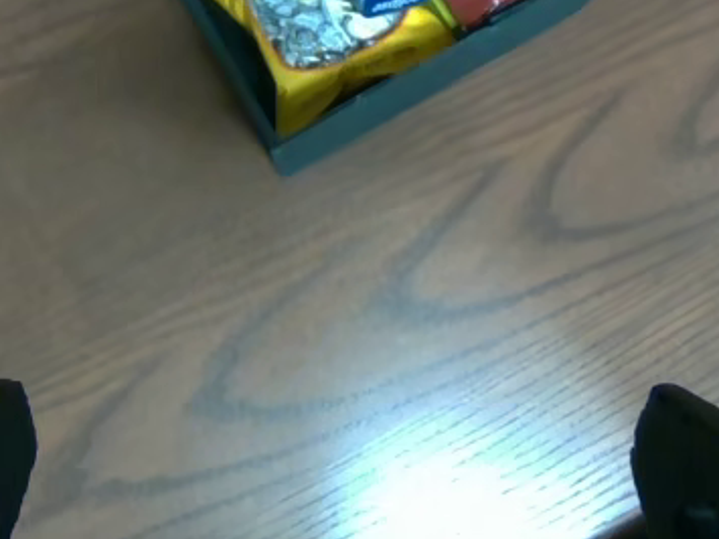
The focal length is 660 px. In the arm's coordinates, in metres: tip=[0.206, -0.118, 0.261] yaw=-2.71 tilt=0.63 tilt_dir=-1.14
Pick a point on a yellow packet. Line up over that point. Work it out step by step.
Yellow packet: at (333, 49)
Going straight down, the gripper lands at: (324, 335)
Offset right in the picture: about 0.004 m
Offset up in the picture: about 0.147 m
Picture right, in the arm's axes = (cos(yaw), sin(yaw)) = (cos(-2.71), sin(-2.71)) = (-0.908, -0.418)
Picture up, in the arm's axes = (-sin(yaw), cos(yaw)) = (0.418, -0.908)
Move = offset right * picture right + offset up * picture up = 0.004 * (-0.908, -0.418) + 0.147 * (0.418, -0.908) = (0.058, -0.135) m
Goal = tip + move = (0.206, -0.118) + (0.058, -0.135) = (0.264, -0.253) m
Distance to move = sqrt(0.058^2 + (-0.135)^2) = 0.147 m
Lined up already (within 0.02 m)? 0.147 >= 0.02, so no
